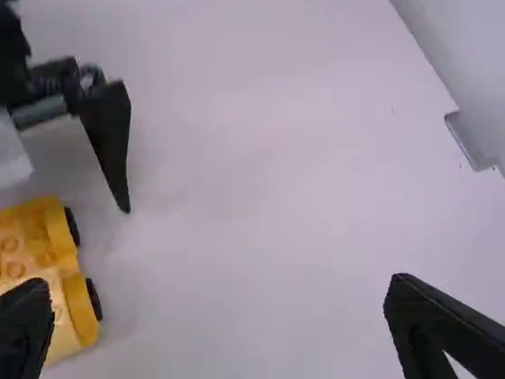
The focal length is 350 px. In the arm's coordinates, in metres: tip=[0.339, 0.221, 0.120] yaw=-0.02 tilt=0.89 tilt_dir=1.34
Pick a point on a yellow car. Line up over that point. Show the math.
Yellow car: at (15, 244)
Spot straight below the gripper: (164, 311)
Error right in the image ≈ -0.093 m
Error up in the image ≈ 0.036 m
Image right, in the arm's axes = (cos(yaw), sin(yaw)) = (cos(-0.02), sin(-0.02)) = (1.000, -0.020)
Image up, in the arm's axes = (-sin(yaw), cos(yaw)) = (0.020, 1.000)
Move = error right × image right + error up × image up = -0.093 × (1.000, -0.020) + 0.036 × (0.020, 1.000) = (-0.092, 0.038) m
New position = tip + move = (0.339, 0.221) + (-0.092, 0.038) = (0.247, 0.259) m
Distance to move = √((-0.092)² + 0.038²) = 0.100 m
Lined up already (within 0.02 m)? 0.100 ≥ 0.02, so no
